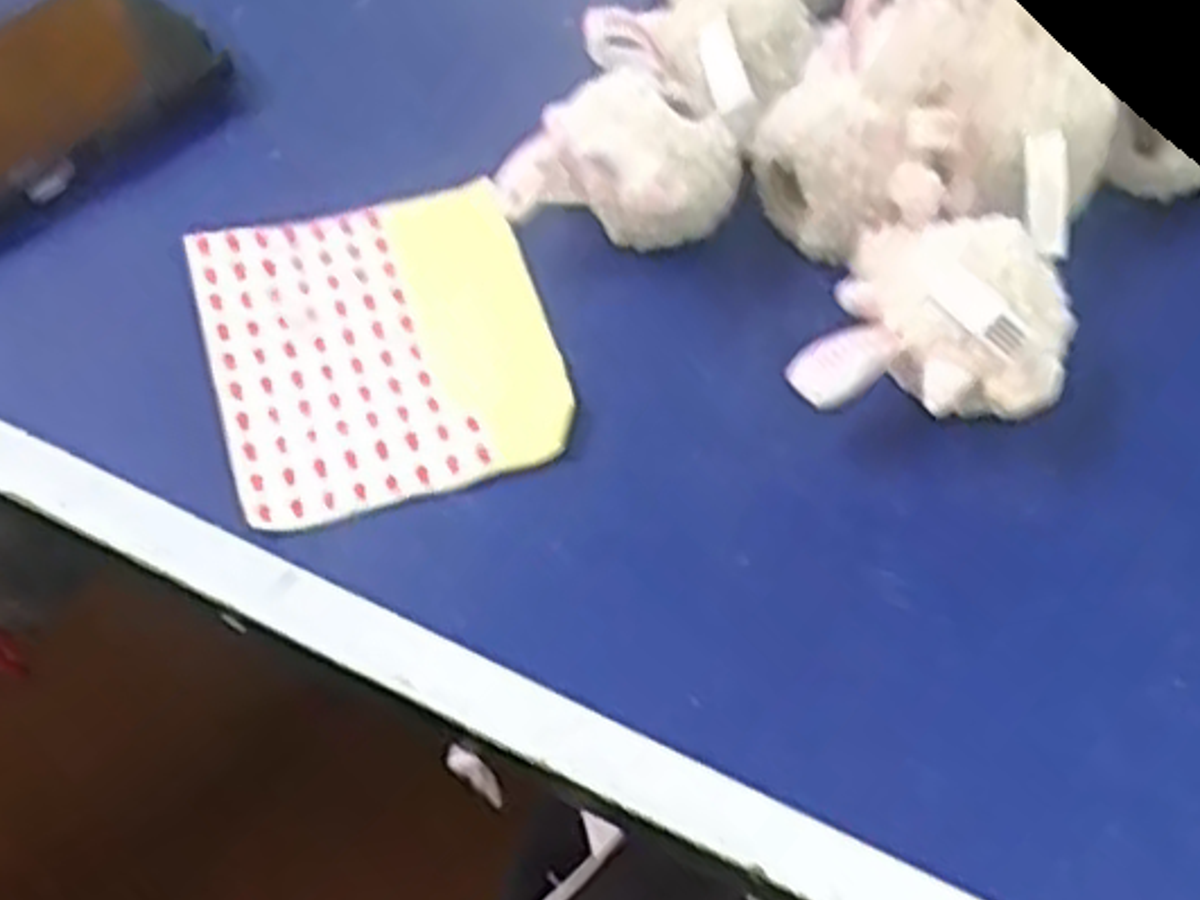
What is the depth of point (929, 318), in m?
0.368
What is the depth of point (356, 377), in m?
0.410
